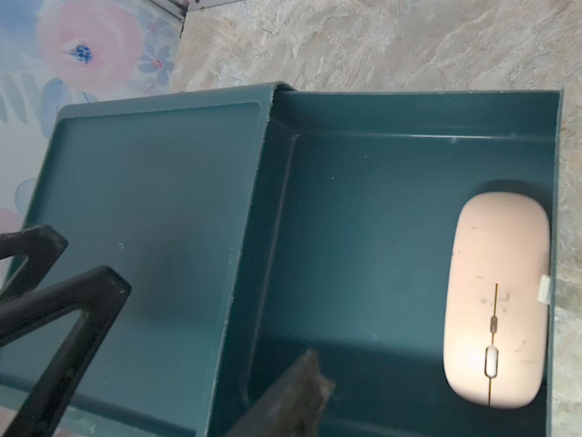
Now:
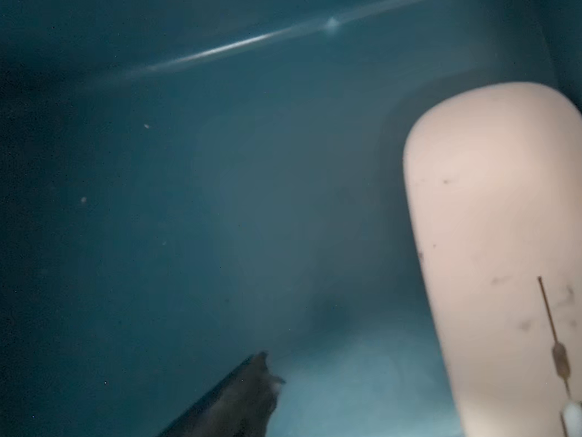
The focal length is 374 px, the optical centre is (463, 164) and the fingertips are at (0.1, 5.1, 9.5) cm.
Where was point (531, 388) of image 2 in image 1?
[476, 331]
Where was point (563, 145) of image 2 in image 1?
[532, 233]
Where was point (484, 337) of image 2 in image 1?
[464, 299]
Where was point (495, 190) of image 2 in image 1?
[492, 240]
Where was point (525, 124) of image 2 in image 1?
[518, 216]
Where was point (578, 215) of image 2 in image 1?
[526, 265]
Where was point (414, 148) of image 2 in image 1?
[467, 208]
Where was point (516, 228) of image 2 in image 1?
[495, 259]
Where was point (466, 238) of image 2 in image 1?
[472, 254]
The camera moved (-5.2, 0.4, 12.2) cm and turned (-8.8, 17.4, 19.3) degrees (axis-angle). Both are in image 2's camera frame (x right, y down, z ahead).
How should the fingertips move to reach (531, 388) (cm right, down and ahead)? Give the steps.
Same point in image 1: (476, 331)
Lens distortion: small
With the camera's turn undone = (476, 331) rotated by (8.8, -17.4, -19.3) degrees = (408, 274)
Disparity in x = 408 - 531 = -123 px
Pixels from centre = 408 - 463 = -55 px
Depth = (focal length × move right - pixels from centre × move ahead) / disparity = (374 × (-5.2) - (-55) × 12.2) / (-123) = (-1944.8 - (-671)) / (-123) = -1273.8 / (-123) = 10.4 cm
Right of the camera ≈ 1.9 cm
Down from the camera ≈ 5.9 cm
From the fingertips = (right, down, depth) - fingertips = (1.9, 5.9, 10.4) - (0.1, 5.1, 9.5) = (1.8, 0.8, 0.9) cm
Between the fingers? yes
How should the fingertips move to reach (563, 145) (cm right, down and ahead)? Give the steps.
Same point in image 1: (532, 233)
Lens distortion: small
With the camera's turn undone = (532, 233) rotated by (8.8, -17.4, -19.3) degrees = (428, 168)
Disparity in x = 428 - 563 = -135 px
Pixels from centre = 428 - 463 = -35 px
Depth = (focal length × move right - pixels from centre × move ahead) / disparity = (374 × (-5.2) - (-35) × 12.2) / (-135) = (-1944.8 - (-427)) / (-135) = -1517.8 / (-135) = 11.2 cm
Right of the camera = (x - centre x) × depth / focal length = (563 - 463) × 11.2 / 374 = 3.0 cm
Down from the camera = (y - centre y) × depth / focal length = (145 - 164) × 11.2 / 374 = -0.6 cm
From the fingertips = (right, down, depth) - fingertips = (3.0, -0.6, 11.2) - (0.1, 5.1, 9.5) = (2.9, -5.7, 1.7) cm
Between the fingers? no
